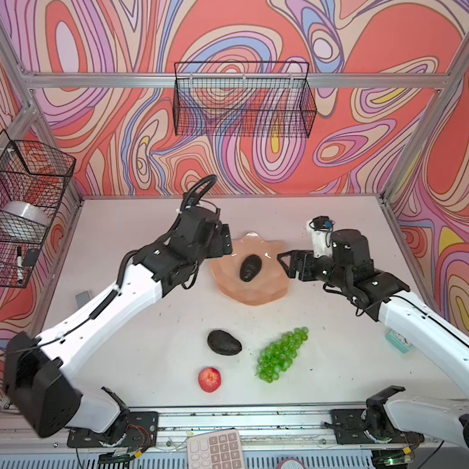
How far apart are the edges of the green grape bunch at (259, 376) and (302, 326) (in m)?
0.19
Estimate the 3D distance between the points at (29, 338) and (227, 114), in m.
0.84
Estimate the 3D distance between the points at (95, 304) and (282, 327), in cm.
59.1
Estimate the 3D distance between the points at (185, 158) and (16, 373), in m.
0.86
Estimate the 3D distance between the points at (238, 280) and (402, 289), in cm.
50.3
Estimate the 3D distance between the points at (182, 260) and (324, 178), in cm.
86.8
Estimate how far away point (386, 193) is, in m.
1.26
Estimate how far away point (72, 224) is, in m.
1.21
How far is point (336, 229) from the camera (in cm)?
114.9
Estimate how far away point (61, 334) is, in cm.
43.0
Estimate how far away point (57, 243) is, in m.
1.14
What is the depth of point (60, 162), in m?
0.88
